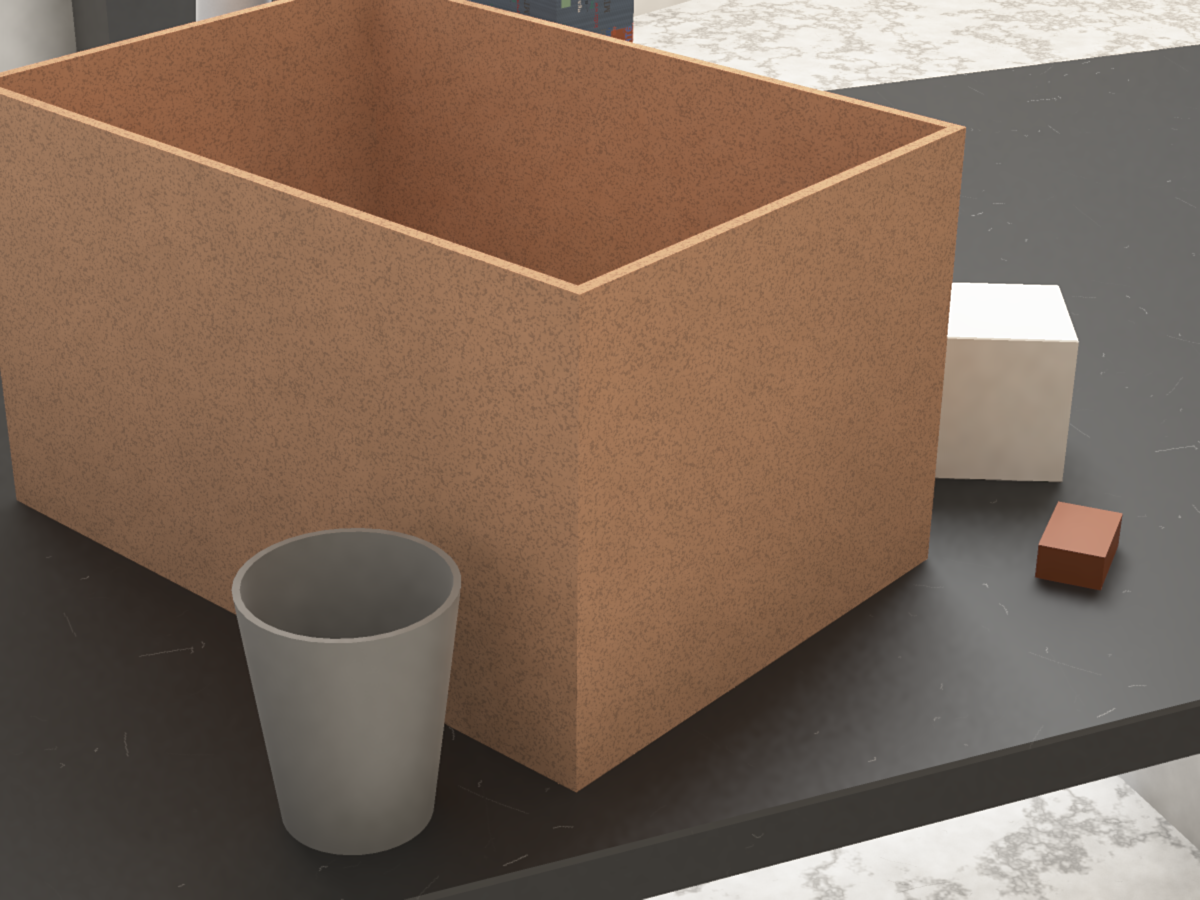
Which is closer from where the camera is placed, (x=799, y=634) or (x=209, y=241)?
(x=209, y=241)

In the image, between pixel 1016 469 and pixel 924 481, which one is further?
pixel 1016 469

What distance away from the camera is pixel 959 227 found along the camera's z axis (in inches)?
58.23

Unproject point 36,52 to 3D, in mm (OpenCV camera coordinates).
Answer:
(-928, -655, 3618)

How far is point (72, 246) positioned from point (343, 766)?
0.311m

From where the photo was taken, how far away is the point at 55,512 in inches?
43.19

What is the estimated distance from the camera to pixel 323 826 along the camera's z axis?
85.3cm

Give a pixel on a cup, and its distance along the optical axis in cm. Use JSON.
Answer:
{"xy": [354, 692], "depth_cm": 81.3}

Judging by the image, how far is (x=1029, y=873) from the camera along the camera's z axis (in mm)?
2067

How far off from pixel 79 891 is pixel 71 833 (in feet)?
0.124

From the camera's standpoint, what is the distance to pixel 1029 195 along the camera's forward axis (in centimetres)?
153.6

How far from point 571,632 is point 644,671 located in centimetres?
5.6

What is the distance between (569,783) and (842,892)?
119.6 cm

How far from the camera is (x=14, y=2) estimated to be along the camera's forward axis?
11.670 feet

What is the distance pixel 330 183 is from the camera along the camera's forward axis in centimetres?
121.2

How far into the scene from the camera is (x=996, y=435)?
113.7cm

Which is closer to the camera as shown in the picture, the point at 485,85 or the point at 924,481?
the point at 924,481

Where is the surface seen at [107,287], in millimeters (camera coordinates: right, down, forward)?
(-224, -74, 999)
